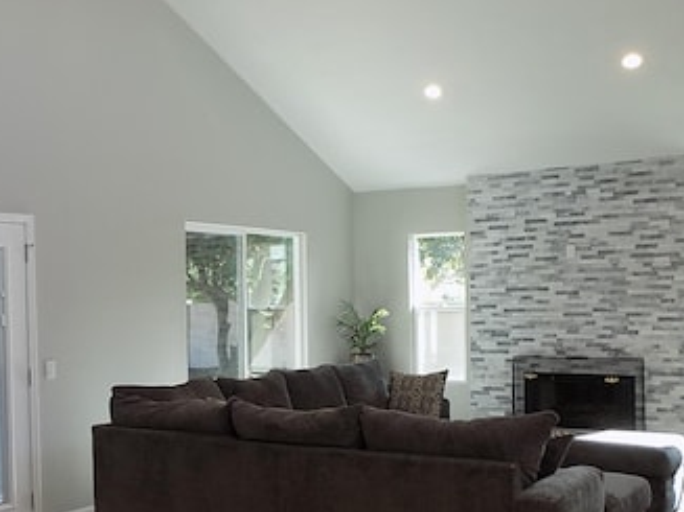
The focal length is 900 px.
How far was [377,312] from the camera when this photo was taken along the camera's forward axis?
9205 millimetres

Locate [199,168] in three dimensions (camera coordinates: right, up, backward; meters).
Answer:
(-1.15, 0.71, -7.30)

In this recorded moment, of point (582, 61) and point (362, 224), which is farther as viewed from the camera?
point (362, 224)

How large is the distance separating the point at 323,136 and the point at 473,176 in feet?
4.82

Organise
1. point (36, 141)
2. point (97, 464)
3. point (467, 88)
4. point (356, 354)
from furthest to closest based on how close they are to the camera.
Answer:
point (356, 354) > point (467, 88) > point (36, 141) > point (97, 464)

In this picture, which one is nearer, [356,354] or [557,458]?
[557,458]

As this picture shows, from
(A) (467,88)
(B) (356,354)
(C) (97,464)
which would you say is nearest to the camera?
(C) (97,464)

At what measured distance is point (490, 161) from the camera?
851 cm

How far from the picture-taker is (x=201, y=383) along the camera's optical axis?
5.68m

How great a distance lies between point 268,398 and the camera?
6.25m

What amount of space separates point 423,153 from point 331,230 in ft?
4.13

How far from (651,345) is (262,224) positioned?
3.46m

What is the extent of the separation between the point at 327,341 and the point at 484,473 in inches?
209

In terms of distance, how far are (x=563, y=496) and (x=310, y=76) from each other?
15.3ft

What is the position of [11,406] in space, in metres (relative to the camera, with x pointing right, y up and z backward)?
(-2.12, -0.96, -5.54)

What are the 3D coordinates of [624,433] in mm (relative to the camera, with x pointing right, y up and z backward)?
(1983, -1270, -6586)

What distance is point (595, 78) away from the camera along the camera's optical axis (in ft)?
22.9

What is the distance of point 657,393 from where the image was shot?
25.8 feet

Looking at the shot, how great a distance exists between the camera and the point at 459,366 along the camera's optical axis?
9.02 meters

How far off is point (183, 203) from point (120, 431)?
264 centimetres

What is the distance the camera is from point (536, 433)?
12.6ft

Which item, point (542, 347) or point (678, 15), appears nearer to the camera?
point (678, 15)

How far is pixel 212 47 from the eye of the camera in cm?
745
